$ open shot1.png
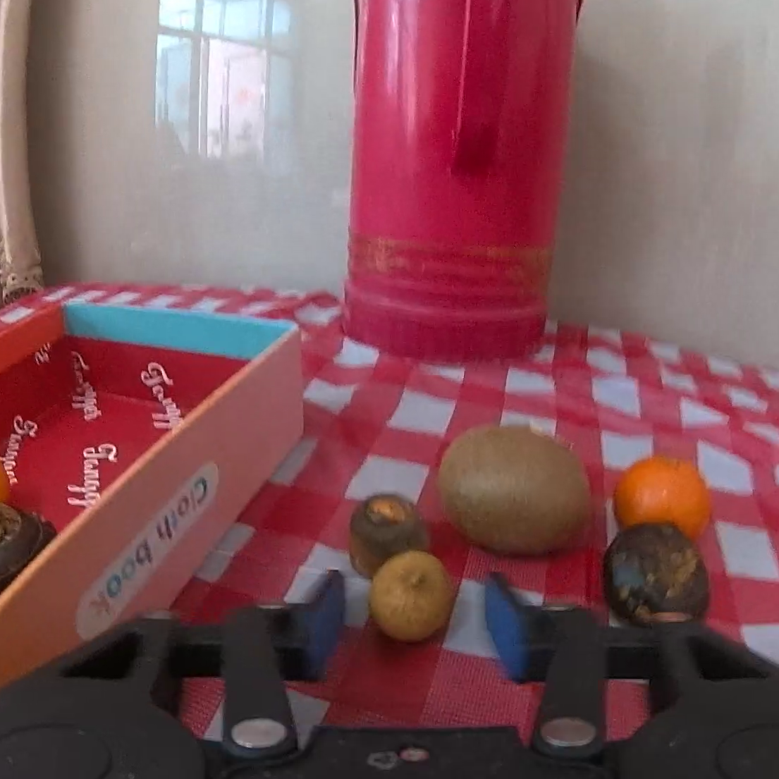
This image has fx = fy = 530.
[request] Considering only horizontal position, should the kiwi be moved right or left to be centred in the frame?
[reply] Left.
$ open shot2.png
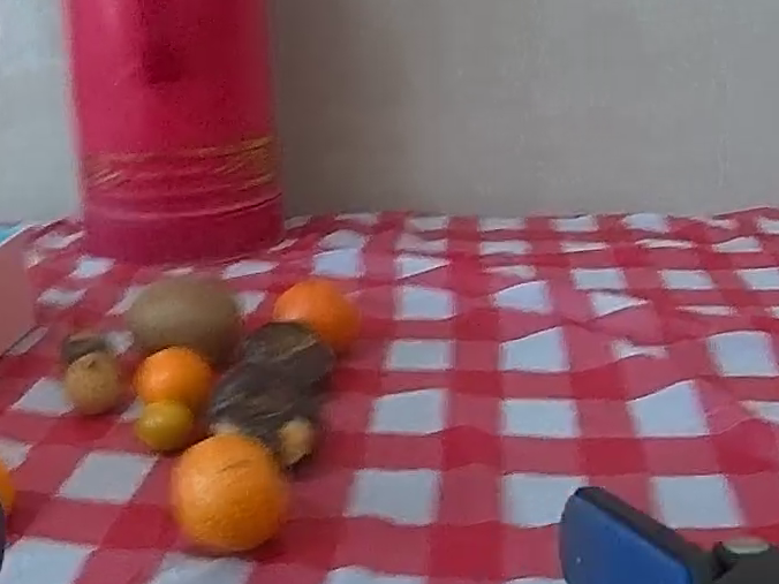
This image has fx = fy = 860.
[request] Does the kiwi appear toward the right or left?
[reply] Left.
